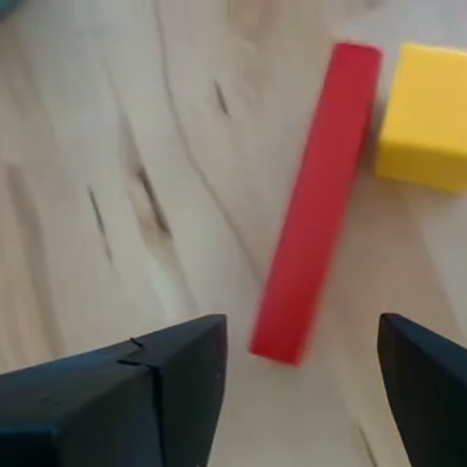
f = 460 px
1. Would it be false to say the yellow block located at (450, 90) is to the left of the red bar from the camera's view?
yes
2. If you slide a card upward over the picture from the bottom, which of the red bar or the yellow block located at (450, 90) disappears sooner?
the red bar
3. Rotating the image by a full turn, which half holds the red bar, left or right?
right
